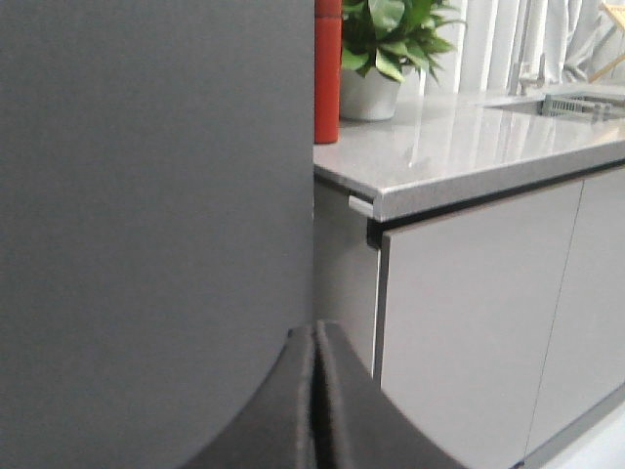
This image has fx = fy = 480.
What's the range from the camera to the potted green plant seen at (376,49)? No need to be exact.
About 99 cm.

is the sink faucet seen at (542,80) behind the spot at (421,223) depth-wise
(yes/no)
Yes.

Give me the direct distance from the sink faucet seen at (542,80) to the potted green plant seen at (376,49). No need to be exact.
About 92 cm.

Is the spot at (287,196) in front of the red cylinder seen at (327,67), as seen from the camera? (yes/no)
Yes.

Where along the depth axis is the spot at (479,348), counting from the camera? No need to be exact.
About 92 cm.

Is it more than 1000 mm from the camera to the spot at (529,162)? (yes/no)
No.

